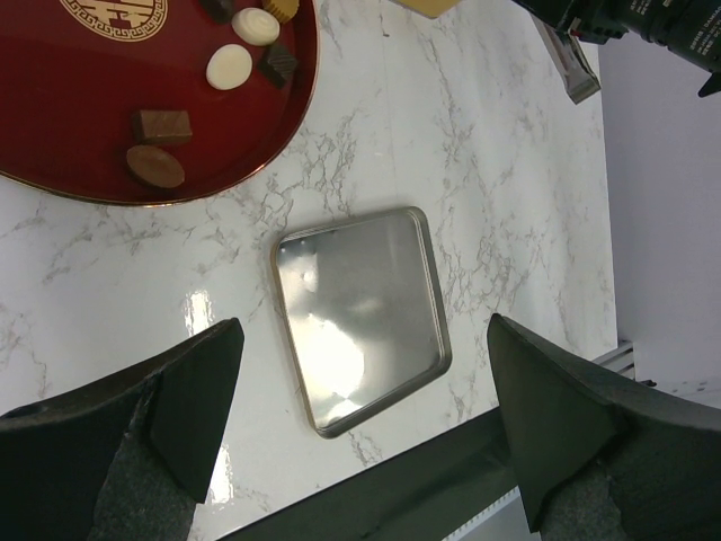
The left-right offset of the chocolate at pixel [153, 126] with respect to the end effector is 141 millimeters to the left.
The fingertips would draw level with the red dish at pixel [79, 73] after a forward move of 197 millimeters.
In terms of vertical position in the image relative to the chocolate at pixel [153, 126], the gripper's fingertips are further down.
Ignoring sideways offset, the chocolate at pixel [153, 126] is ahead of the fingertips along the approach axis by 182 millimeters.
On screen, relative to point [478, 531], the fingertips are higher.
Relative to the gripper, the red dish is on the left.
